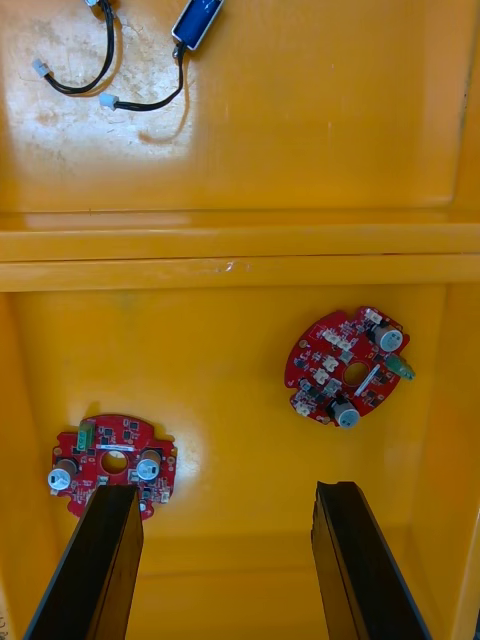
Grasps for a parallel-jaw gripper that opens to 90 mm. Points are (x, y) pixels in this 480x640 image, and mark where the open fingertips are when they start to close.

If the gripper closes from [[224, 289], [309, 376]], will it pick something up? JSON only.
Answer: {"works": false, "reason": "finger_hits_object"}

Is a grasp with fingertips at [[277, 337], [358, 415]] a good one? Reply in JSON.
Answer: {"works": true}

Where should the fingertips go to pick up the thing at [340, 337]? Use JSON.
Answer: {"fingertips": [[321, 300], [416, 368]]}

